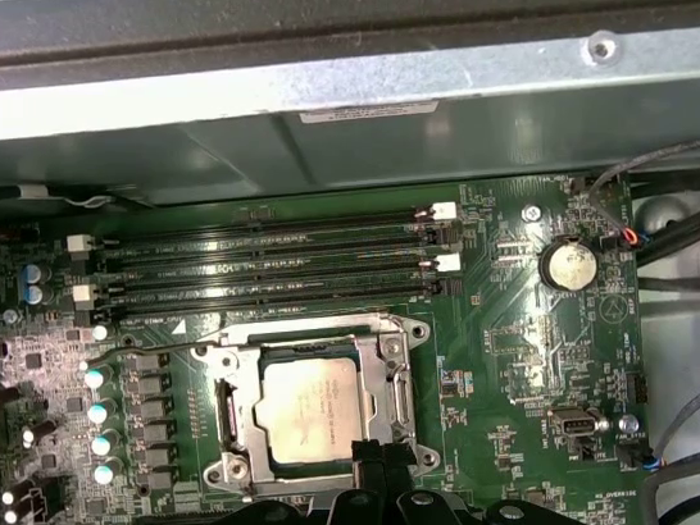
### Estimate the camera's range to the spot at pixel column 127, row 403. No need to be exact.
About 22cm from the camera.

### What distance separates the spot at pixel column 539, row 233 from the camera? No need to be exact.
Roughly 22cm from the viewpoint.

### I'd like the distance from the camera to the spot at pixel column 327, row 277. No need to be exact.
About 22cm.

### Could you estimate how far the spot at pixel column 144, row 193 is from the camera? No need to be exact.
I'd say 20cm.

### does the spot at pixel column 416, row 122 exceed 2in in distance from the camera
Yep.

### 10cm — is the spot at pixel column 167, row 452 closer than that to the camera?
Nope.

